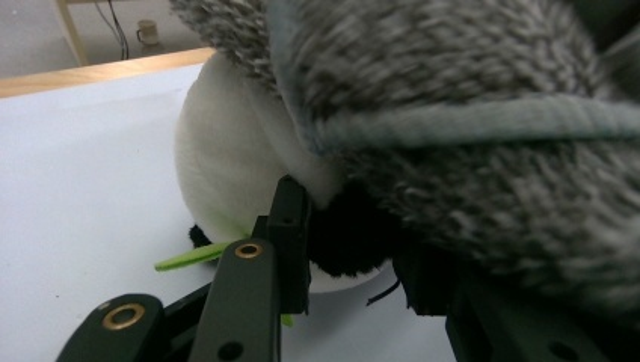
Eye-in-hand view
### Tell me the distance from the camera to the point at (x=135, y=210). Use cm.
around 18.2 cm

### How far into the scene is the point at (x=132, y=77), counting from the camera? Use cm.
around 27.3 cm

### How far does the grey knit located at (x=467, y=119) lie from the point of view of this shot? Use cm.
around 7.0 cm

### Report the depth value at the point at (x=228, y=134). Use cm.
around 9.9 cm

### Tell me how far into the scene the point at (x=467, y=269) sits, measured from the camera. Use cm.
around 6.6 cm

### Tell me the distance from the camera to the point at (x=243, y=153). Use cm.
around 10.0 cm

